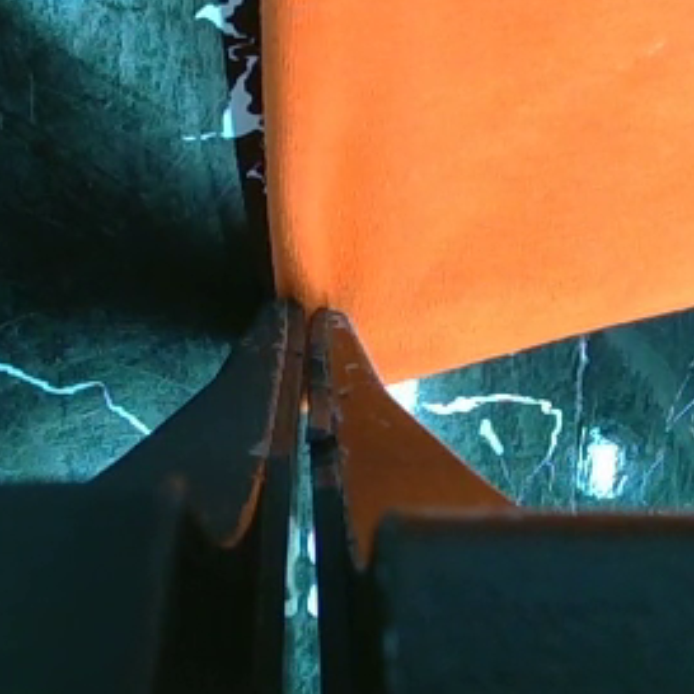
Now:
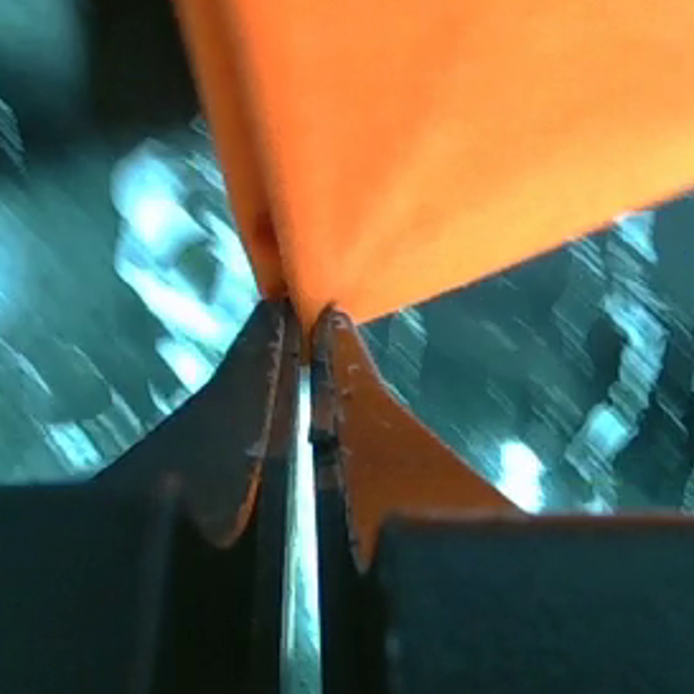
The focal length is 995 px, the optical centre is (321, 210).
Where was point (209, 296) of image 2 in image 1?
hidden
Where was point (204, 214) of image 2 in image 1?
hidden
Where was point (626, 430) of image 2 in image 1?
out of view
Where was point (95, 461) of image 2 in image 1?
on the gripper
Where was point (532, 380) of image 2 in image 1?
out of view
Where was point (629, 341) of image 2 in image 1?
out of view
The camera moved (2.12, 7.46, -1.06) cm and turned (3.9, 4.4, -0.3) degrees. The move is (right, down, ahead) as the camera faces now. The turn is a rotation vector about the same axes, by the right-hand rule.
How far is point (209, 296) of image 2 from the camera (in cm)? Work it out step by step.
Same point in image 1: hidden, so can't triangulate
Depth by eye ≈ 20.2 cm
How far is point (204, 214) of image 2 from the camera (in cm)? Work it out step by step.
Same point in image 1: hidden, so can't triangulate
Depth by eye ≈ 19.4 cm
